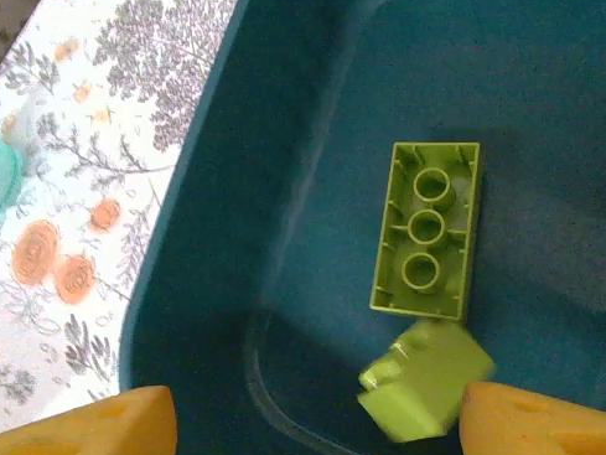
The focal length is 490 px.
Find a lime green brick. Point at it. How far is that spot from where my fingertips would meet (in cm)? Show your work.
Where the fingertips would meet: pixel (318, 408), depth ≈ 9.3 cm
Lime green brick: pixel (414, 384), depth ≈ 14.3 cm
Forward = object depth - fingertip depth = 14.3 - 9.3 = 5.0 cm
Right of the fingertips ≈ 2.9 cm
Down from the fingertips ≈ 1.2 cm
Straight-line distance = sqrt(forward^2 + right^2 + down^2) = sqrt(5.0^2 + 2.9^2 + 1.2^2) = 5.9 cm
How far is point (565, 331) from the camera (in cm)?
16.5
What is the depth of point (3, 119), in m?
0.338
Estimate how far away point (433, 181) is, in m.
0.180
